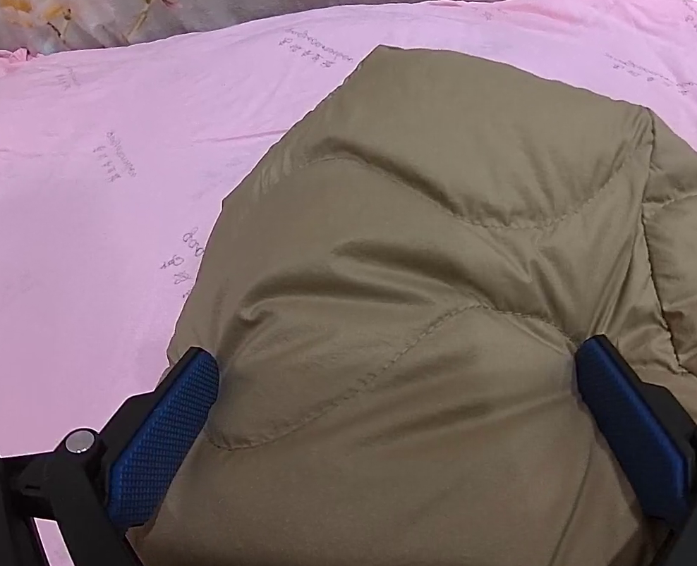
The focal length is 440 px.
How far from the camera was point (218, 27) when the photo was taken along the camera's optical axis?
500 mm

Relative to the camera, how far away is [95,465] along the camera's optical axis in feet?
0.23

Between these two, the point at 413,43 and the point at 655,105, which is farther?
the point at 413,43

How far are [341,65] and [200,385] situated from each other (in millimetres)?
352

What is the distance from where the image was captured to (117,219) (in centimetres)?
30.2

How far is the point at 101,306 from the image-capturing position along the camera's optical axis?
0.24 meters

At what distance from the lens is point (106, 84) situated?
435mm

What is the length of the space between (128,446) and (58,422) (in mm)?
168

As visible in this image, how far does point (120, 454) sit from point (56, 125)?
0.49m

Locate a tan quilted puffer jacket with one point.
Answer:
(463, 312)

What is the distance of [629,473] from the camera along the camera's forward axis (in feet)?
0.24

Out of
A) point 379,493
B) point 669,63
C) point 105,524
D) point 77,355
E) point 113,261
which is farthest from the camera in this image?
point 669,63

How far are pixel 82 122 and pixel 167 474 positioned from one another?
46.1 centimetres

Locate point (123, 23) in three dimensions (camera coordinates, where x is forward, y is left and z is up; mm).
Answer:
(497, 350, 365)

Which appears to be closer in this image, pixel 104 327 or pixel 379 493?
pixel 379 493

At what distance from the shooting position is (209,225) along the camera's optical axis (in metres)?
0.28

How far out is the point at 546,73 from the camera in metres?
0.33

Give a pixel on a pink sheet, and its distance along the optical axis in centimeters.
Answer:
(40, 219), 31.6 centimeters

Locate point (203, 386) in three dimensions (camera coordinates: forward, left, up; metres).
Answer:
(0.109, 0.038, -0.028)
